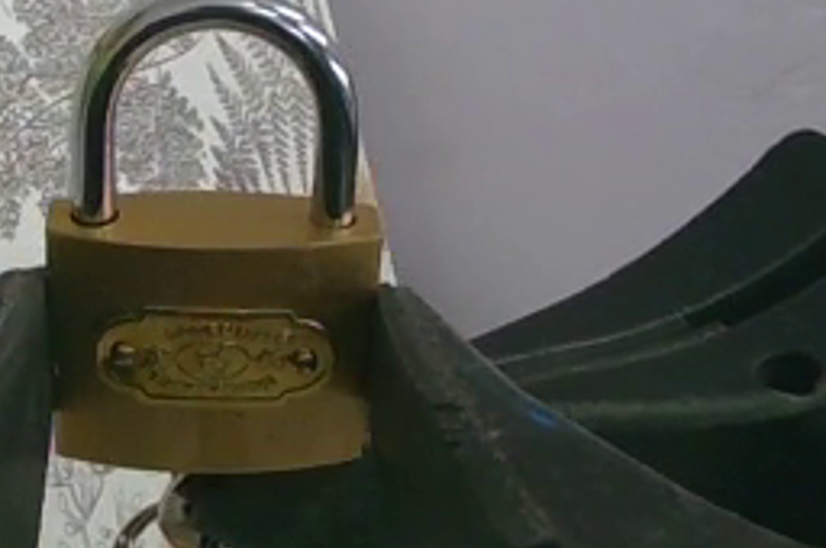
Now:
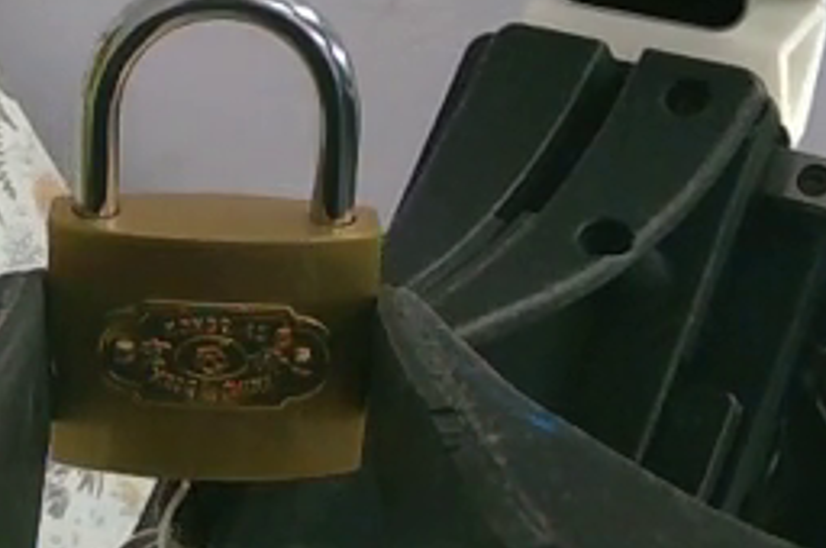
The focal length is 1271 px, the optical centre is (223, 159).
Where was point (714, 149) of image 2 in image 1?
moved
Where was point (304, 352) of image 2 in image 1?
on the gripper
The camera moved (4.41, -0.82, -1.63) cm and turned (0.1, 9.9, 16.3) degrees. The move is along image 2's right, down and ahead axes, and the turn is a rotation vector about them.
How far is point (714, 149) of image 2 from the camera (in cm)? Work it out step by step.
Same point in image 1: it moved, so can't triangulate
Depth ≈ 20.2 cm
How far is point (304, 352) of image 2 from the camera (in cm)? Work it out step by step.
Same point in image 1: it moves with the camera, so can't triangulate
Depth ≈ 11.7 cm
